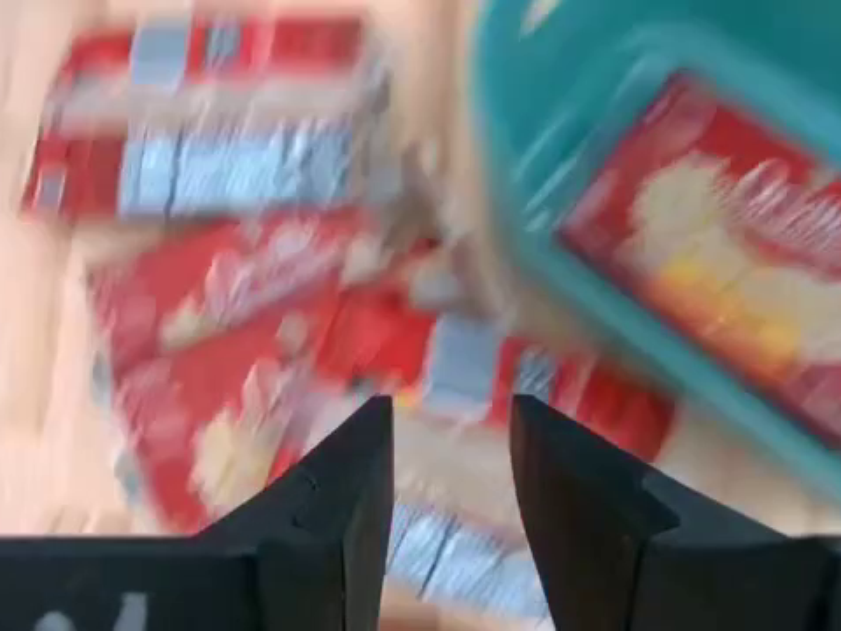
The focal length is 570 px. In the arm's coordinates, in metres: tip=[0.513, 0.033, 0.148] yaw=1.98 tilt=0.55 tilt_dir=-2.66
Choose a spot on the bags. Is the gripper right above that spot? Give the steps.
Bags: at (226, 351)
Going straight down, the gripper lands at: (447, 421)
Offset right in the picture ~ -0.093 m
Offset up in the picture ~ 0.029 m
Picture right, in the arm's axes = (cos(yaw), sin(yaw)) = (cos(1.98), sin(1.98)) = (-0.398, 0.917)
Picture up, in the arm's axes = (-sin(yaw), cos(yaw)) = (-0.917, -0.398)
Move = offset right * picture right + offset up * picture up = -0.093 * (-0.398, 0.917) + 0.029 * (-0.917, -0.398) = (0.010, -0.097) m
New position = tip + move = (0.513, 0.033) + (0.010, -0.097) = (0.523, -0.064) m
Length of the move = sqrt(0.010**2 + (-0.097)**2) = 0.098 m
Lined up (within 0.02 m)? 0.098 >= 0.02, so no
